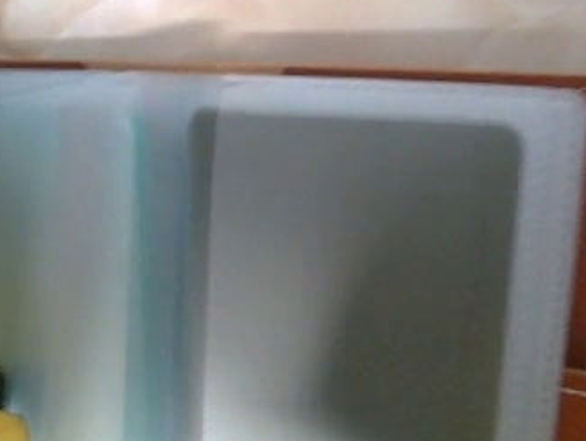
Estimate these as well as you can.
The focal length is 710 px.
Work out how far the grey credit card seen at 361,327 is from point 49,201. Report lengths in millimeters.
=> About 62mm.
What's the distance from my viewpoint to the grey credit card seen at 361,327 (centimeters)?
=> About 10.7cm.
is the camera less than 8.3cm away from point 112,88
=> No.
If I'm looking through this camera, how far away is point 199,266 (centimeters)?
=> About 11.8cm.
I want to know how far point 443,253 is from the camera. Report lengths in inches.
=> About 4.0in.
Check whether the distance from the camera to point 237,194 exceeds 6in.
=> No.
